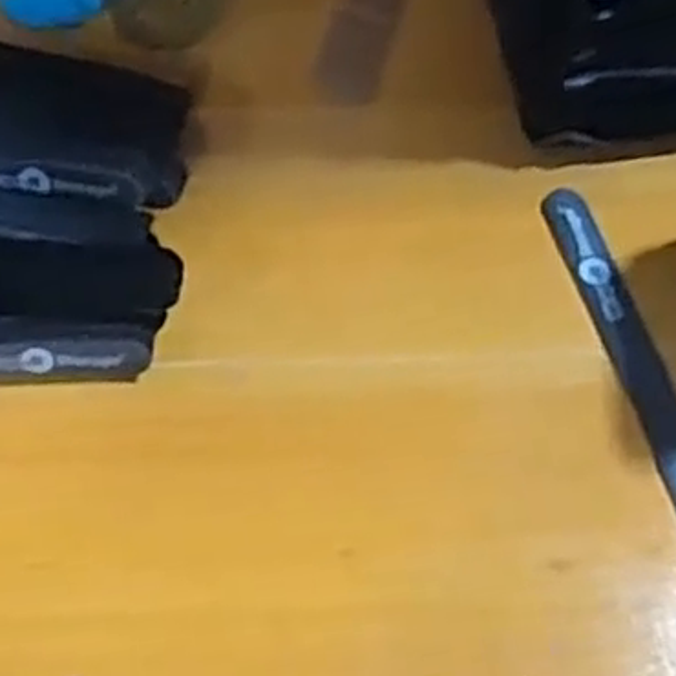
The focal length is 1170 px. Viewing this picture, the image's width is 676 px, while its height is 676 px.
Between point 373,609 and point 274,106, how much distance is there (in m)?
0.253

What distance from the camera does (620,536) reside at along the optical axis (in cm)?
45.0

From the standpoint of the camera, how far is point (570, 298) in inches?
20.06

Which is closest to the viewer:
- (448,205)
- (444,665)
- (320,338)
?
(444,665)

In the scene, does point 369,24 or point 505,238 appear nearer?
point 505,238

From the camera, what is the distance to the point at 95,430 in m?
0.451

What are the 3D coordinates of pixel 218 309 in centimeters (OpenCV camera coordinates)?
(-5.0, -1.1, 48.8)

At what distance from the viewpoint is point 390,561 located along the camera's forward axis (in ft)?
1.431

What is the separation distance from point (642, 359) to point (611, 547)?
88 mm

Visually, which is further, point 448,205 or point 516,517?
point 448,205

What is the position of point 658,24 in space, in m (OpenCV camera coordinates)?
(0.131, -0.127, 0.519)

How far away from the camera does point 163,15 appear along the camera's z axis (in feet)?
1.917

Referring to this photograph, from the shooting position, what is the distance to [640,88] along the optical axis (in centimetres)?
54.0

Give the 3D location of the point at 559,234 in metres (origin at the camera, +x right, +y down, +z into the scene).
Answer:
(0.096, -0.044, 0.532)

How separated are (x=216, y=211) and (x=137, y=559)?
16.6 cm

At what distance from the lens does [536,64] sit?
552 mm

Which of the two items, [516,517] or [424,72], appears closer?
[516,517]

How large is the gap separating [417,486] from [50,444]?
0.143 meters

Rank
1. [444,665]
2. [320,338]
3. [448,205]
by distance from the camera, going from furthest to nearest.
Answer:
[448,205] > [320,338] > [444,665]

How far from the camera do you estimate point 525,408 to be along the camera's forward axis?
0.476 meters

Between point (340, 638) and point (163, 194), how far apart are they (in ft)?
0.629

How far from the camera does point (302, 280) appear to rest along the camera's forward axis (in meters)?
0.505

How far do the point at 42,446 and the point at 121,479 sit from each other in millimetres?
33
